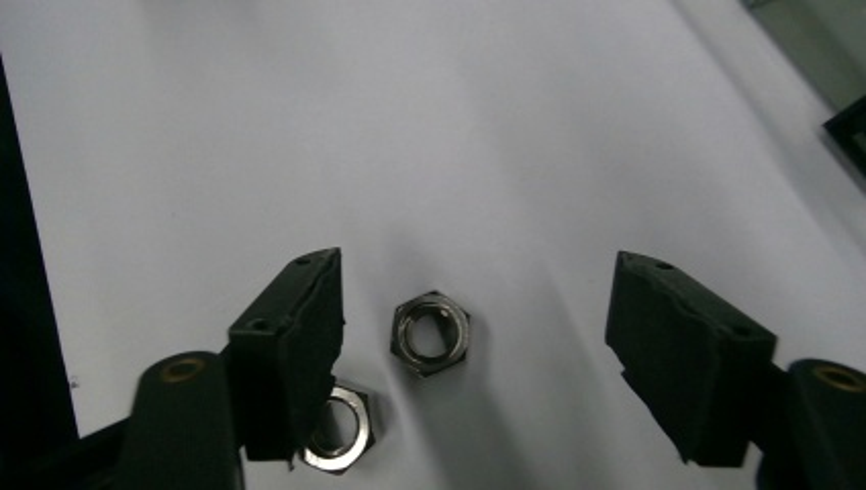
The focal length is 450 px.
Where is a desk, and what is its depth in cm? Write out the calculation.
Position in the image: (458, 123)
Endpoints: (41, 244), (856, 244)
Apparent size = 856 - 41 = 815 px
Physical size: about 24.5 cm
Distance from the camera = focal length * physical size / apparent size = 450 * 24.5 / 815 = 13.5 cm
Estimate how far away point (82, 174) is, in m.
0.151
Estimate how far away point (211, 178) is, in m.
0.145
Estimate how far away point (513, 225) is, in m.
0.131
